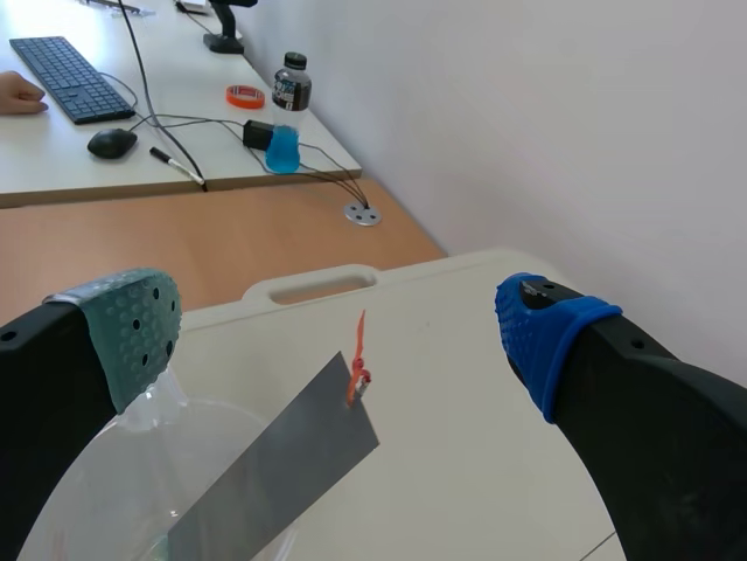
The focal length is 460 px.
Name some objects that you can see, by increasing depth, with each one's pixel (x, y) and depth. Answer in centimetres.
clear plastic bowl: [119, 499]; 23.9 cm
black computer mouse: [111, 143]; 80.3 cm
plastic bottle: [291, 96]; 81.0 cm
black keyboard: [81, 91]; 91.4 cm
black power adapter: [257, 134]; 92.4 cm
orange tape roll: [243, 97]; 108.6 cm

